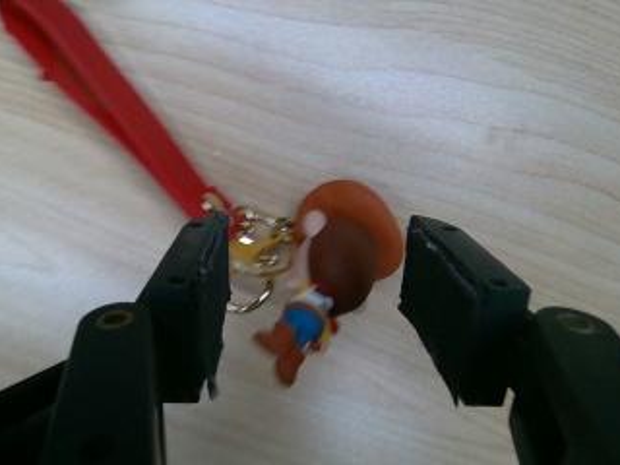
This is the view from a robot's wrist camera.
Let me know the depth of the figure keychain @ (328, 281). 118 mm
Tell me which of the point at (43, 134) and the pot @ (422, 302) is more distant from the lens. This photo doesn't show any pot.
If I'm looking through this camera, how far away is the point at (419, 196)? 166 mm
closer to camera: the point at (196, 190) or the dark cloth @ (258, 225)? There isn't a dark cloth in this view.
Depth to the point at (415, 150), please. 165 mm
